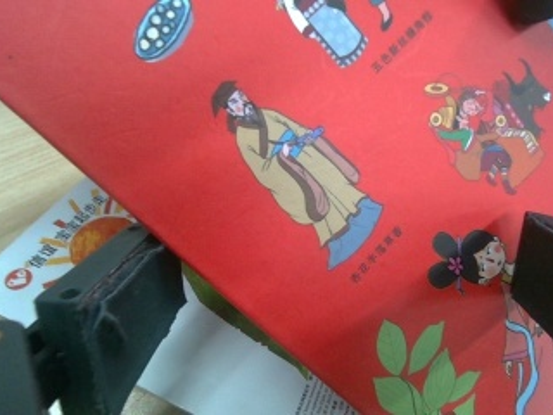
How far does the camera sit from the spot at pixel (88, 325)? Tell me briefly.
The distance between the lens and the spot at pixel (88, 325) is 61mm.
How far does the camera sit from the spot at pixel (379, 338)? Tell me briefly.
The distance between the lens and the spot at pixel (379, 338) is 92mm.
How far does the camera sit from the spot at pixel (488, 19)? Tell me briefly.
The distance between the lens and the spot at pixel (488, 19) is 104mm.
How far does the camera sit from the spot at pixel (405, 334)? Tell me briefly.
The distance between the lens and the spot at pixel (405, 334) is 104mm.
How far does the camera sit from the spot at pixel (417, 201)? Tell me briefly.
The distance between the lens and the spot at pixel (417, 201) is 96mm.
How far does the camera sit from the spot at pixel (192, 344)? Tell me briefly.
The distance between the lens and the spot at pixel (192, 344) is 128mm.
